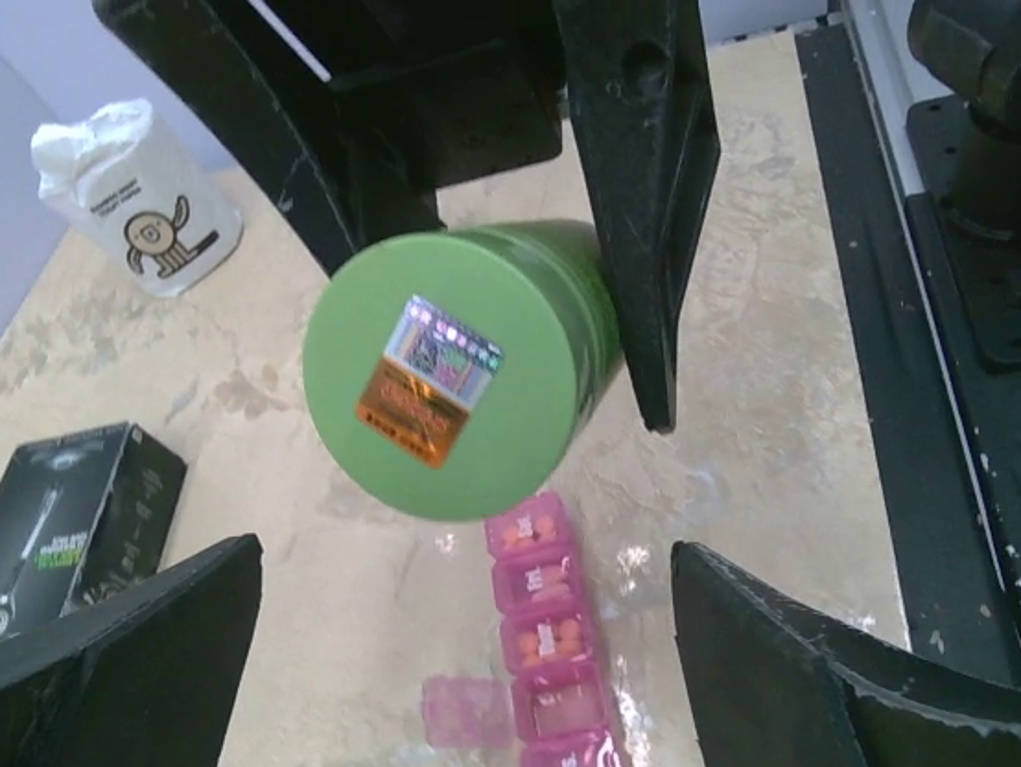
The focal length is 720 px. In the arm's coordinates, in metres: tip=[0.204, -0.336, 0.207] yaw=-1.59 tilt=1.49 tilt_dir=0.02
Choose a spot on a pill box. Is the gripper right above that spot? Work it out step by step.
Pill box: at (535, 524)
Where the gripper would land: (464, 565)
Gap right in the image ≈ -0.037 m, after correcting for the viewing angle (in raw pixels, the point is right of the landing spot)
Gap up in the image ≈ 0.106 m
Image right, in the arm's axes = (cos(yaw), sin(yaw)) = (cos(-1.59), sin(-1.59)) = (-0.019, -1.000)
Image up, in the arm's axes = (-sin(yaw), cos(yaw)) = (1.000, -0.019)
Move = gap right * image right + gap up * image up = -0.037 * (-0.019, -1.000) + 0.106 * (1.000, -0.019) = (0.107, 0.035) m
New position = tip + move = (0.204, -0.336) + (0.107, 0.035) = (0.311, -0.301) m
Distance to move = sqrt(0.107^2 + 0.035^2) = 0.113 m
Lined up (within 0.02 m)? 0.113 >= 0.02, so no
